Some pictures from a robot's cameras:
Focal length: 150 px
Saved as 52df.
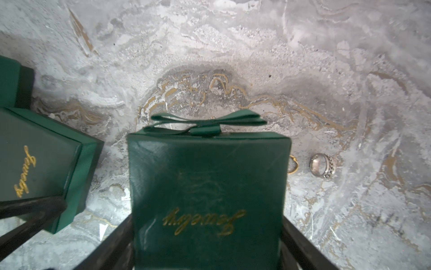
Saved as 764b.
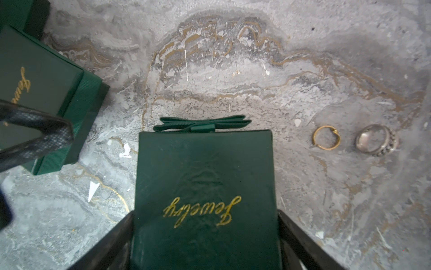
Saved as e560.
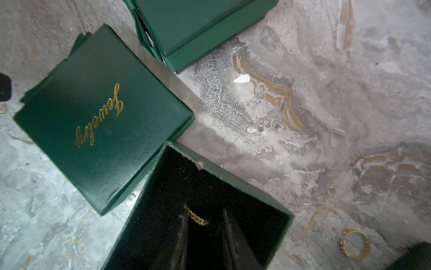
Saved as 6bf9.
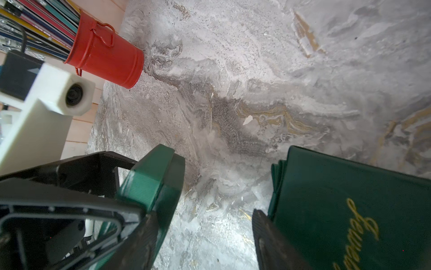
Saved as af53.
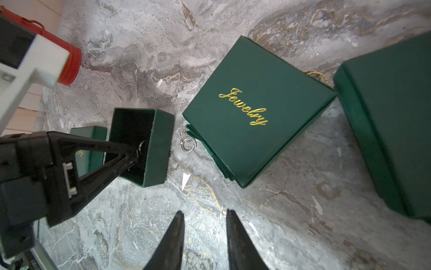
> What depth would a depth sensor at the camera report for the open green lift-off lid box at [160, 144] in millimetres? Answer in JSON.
{"estimate_mm": 177}
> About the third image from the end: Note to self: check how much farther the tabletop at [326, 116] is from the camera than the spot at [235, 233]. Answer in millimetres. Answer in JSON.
{"estimate_mm": 45}
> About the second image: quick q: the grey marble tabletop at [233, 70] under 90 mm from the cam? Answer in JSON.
{"estimate": false}
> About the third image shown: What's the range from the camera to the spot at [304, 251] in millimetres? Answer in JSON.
{"estimate_mm": 113}
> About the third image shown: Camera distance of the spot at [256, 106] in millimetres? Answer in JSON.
{"estimate_mm": 119}
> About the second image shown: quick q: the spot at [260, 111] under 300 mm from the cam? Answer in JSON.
{"estimate": true}
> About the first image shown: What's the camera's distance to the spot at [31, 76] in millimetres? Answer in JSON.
{"estimate_mm": 167}
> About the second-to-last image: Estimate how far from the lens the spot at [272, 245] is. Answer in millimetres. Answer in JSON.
{"estimate_mm": 71}
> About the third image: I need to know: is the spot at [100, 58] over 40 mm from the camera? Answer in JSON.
{"estimate": true}
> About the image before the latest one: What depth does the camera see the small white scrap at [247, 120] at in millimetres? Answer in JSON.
{"estimate_mm": 170}
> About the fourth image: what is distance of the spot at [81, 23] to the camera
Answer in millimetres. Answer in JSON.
{"estimate_mm": 243}
